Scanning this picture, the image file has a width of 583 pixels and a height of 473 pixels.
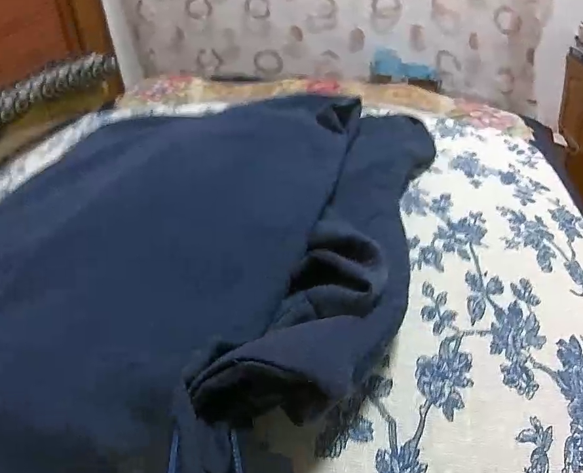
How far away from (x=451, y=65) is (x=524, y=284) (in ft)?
6.482

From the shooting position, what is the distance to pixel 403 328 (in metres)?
0.167

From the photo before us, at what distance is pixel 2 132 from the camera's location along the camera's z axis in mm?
332

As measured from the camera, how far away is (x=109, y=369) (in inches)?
4.63

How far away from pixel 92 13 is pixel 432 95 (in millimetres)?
1759

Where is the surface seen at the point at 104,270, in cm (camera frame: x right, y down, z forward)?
(-7.7, 1.3, 15.5)

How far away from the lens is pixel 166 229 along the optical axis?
0.556 feet

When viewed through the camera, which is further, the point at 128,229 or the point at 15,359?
the point at 128,229

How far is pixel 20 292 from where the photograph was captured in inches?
5.88

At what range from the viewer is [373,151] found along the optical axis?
9.92 inches

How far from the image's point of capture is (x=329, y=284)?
15.2 cm

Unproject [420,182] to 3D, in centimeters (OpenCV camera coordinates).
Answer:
(8.5, -3.8, 25.6)

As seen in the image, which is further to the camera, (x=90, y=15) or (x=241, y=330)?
(x=90, y=15)

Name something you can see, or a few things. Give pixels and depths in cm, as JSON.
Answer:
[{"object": "garment", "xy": [82, 287], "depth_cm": 14.8}, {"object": "rumpled sleeve", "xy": [344, 287], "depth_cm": 15.1}]

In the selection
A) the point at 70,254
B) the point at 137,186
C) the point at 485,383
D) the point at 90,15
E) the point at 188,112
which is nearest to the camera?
the point at 485,383

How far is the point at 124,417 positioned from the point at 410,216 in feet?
0.594

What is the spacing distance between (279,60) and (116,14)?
3.236ft

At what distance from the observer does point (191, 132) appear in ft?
0.795
